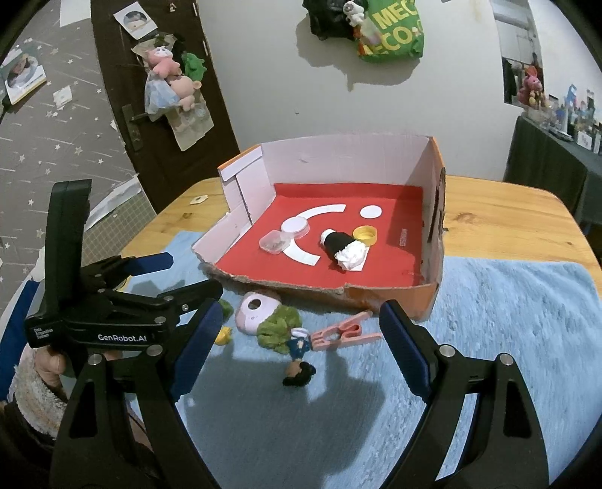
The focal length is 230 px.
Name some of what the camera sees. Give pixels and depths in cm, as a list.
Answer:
- pink clip (344, 333): 18.8 cm

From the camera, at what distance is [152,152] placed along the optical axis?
3.299 feet

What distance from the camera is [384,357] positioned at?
0.17m

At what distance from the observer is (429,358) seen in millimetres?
64

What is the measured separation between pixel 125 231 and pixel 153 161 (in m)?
0.40

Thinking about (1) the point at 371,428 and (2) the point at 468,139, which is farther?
(2) the point at 468,139

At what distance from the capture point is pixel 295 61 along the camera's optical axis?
1.04 m

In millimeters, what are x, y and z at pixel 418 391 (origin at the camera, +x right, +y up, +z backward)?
(42, -53, -61)

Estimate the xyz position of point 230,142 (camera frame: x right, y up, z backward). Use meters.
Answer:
(-0.503, 0.714, -1.546)

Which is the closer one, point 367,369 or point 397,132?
point 367,369

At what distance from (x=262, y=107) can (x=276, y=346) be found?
1.52m

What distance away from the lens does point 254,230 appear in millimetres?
362

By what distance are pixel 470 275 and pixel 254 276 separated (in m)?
0.26

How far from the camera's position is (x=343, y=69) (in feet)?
3.24

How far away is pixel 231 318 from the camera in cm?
24.0

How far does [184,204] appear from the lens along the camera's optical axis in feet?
1.84

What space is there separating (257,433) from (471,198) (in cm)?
44.0

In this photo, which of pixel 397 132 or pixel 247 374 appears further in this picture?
pixel 397 132
